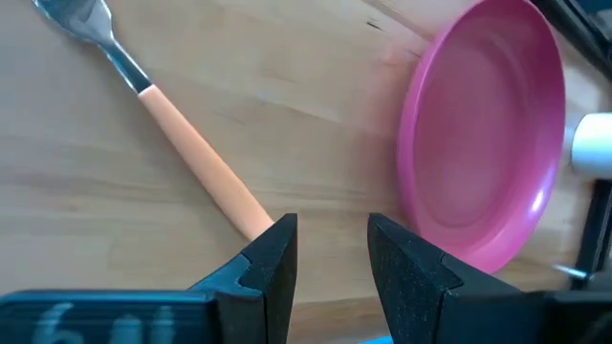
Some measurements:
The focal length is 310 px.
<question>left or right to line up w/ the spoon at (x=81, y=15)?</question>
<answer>left</answer>
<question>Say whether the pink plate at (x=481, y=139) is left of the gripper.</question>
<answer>No</answer>
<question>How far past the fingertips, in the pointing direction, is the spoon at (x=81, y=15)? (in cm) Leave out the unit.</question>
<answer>6.0</answer>
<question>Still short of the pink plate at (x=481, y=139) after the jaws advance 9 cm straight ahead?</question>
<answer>Yes</answer>
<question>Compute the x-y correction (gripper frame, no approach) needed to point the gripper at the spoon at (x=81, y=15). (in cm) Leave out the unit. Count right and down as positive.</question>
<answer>(-11.4, -7.6)</answer>
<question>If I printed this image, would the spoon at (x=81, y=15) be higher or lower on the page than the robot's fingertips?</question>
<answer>Higher</answer>
